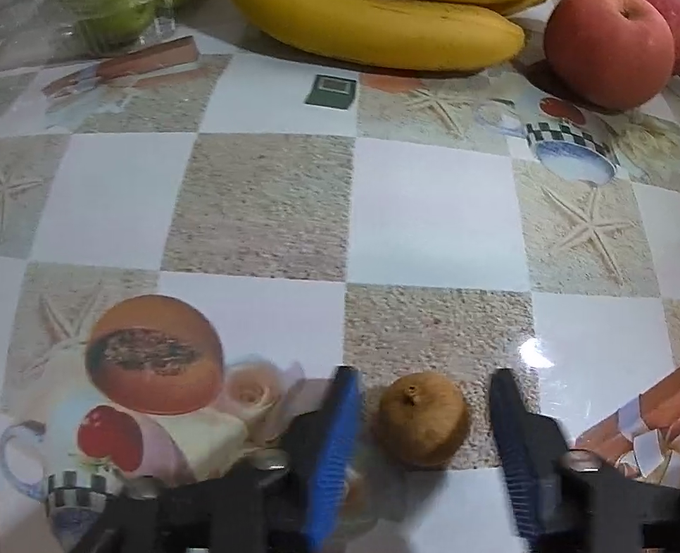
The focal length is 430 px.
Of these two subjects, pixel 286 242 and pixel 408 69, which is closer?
pixel 286 242

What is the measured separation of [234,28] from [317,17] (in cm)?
6.3

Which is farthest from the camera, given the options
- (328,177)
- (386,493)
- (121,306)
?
(328,177)

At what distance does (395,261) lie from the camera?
0.15 metres

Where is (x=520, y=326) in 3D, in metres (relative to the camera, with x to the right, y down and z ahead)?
(0.063, 0.018, 0.141)

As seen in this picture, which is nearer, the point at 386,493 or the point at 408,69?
the point at 386,493

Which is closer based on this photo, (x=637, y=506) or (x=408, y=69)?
(x=637, y=506)

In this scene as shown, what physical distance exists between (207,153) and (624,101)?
205 millimetres

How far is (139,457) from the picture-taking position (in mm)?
121

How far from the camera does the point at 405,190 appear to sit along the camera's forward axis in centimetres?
16.0

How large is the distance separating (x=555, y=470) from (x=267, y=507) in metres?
0.06

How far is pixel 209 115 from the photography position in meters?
0.17

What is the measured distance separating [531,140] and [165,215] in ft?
0.52

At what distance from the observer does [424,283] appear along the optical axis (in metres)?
0.15

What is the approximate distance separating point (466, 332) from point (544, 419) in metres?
0.05

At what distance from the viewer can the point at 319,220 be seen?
154 millimetres

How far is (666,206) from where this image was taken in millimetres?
166

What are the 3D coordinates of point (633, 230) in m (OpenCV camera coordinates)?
(0.129, -0.020, 0.159)

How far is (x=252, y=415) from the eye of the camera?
0.422 ft

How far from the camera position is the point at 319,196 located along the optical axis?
0.518ft

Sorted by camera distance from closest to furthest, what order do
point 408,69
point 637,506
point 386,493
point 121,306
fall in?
1. point 637,506
2. point 386,493
3. point 121,306
4. point 408,69

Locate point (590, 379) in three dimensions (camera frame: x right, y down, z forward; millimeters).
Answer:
(89, 38, 133)

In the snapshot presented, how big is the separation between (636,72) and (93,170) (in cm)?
25.7
